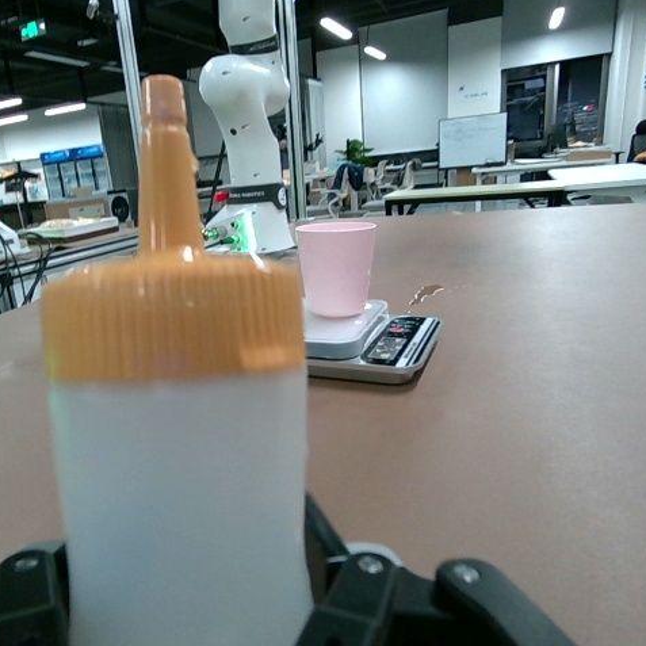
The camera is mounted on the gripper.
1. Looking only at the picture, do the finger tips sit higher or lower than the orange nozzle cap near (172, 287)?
lower
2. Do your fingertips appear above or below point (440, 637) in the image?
above
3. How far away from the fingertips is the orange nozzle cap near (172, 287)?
approx 98 millimeters
